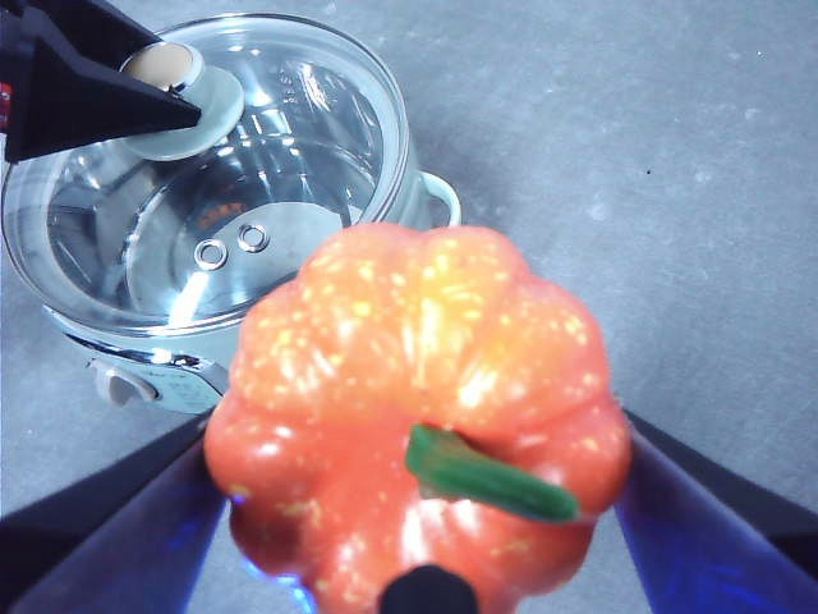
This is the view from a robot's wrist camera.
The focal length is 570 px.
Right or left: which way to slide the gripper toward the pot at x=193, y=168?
left
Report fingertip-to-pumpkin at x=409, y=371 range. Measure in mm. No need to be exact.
48 mm
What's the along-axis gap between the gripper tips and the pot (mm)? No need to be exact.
331 mm
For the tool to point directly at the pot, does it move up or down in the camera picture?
up
